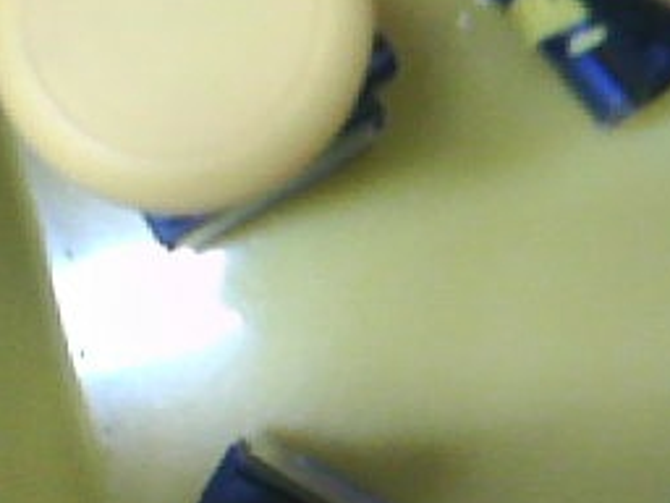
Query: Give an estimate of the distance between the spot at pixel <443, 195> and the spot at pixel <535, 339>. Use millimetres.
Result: ~26mm
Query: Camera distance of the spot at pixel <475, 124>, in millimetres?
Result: ~202mm
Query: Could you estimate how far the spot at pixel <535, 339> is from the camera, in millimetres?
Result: ~202mm
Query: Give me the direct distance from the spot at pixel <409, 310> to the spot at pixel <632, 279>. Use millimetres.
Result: ~34mm
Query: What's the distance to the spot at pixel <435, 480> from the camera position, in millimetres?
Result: ~202mm
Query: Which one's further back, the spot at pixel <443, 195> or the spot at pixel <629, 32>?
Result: the spot at pixel <443, 195>
